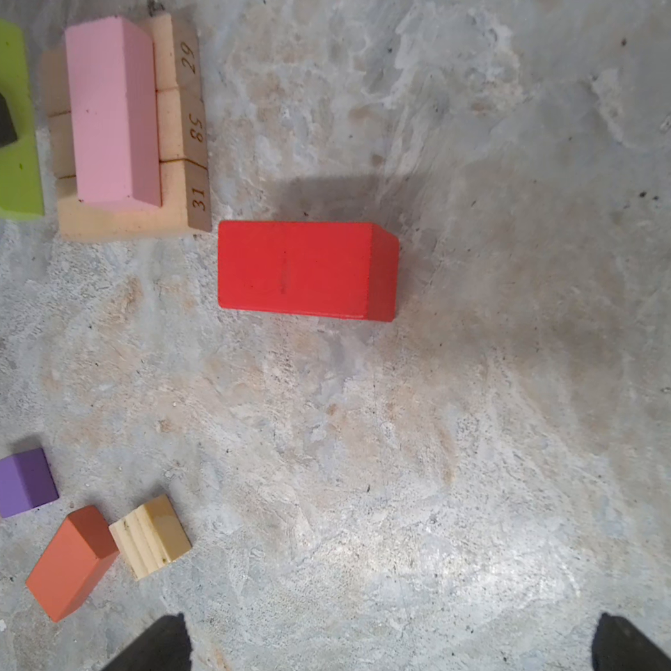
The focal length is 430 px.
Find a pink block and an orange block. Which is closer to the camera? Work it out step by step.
Pink block: pixel (109, 47), depth ≈ 16.2 cm
Orange block: pixel (79, 556), depth ≈ 22.9 cm
Comparison: 16.2 < 22.9
Closer: pink block
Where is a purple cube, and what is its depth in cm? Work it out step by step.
Location: (20, 476)
Edge pixels: (12, 455), (31, 508)
Size in the image = sqrt((31 - 12)^2 + (508 - 455)^2) = 56 px
True size ≈ 2.9 cm
Depth = focal length * true size / size in the image = 430 * 2.9 / 56 = 22.3 cm
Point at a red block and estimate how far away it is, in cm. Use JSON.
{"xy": [301, 268], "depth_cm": 14.9}
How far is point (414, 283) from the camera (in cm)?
16.6
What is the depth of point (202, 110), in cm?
18.4
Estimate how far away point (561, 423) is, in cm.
15.6
